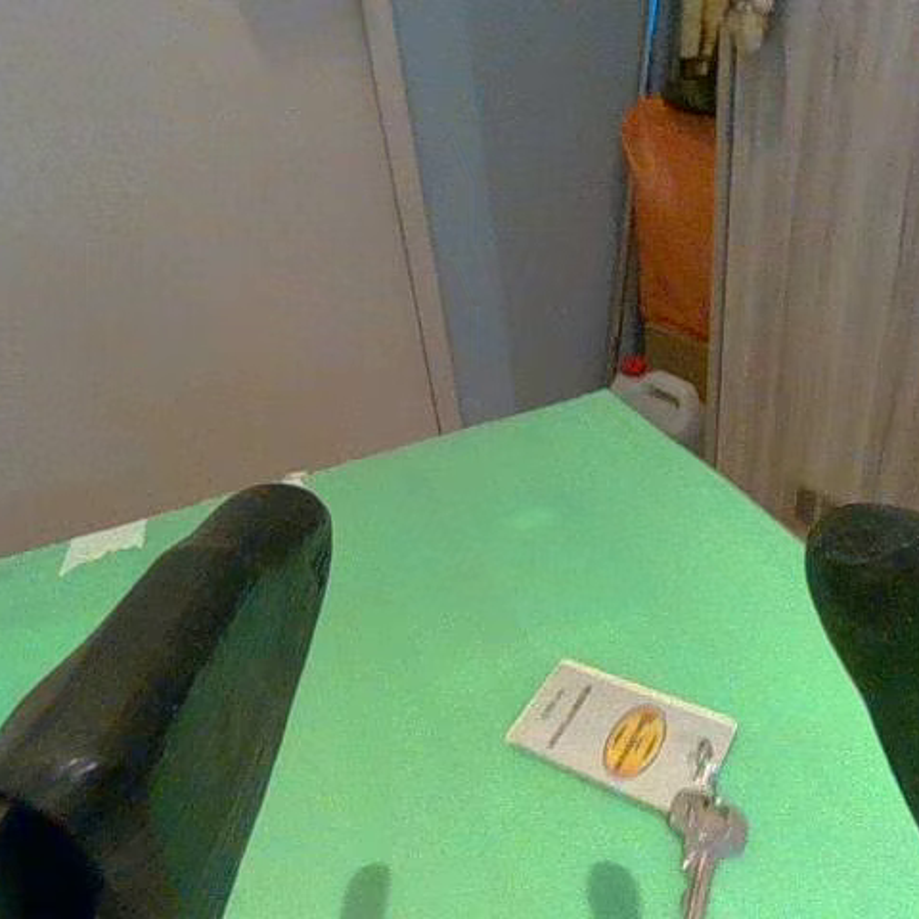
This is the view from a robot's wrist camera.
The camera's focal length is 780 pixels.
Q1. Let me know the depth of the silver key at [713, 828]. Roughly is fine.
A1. Estimated at 28 cm.

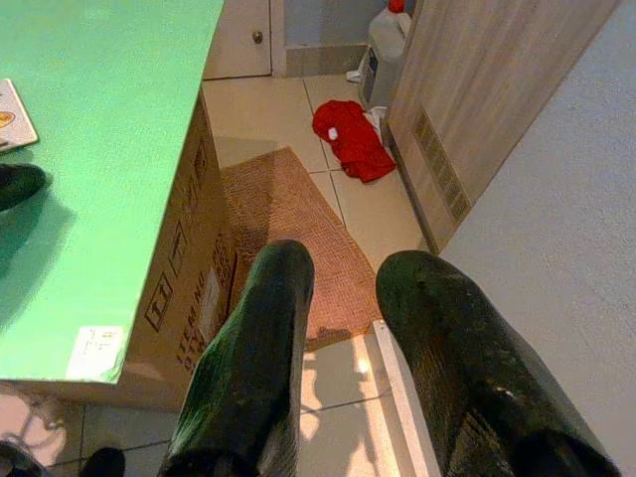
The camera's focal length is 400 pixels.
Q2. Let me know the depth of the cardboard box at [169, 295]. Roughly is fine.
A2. Estimated at 30 cm.

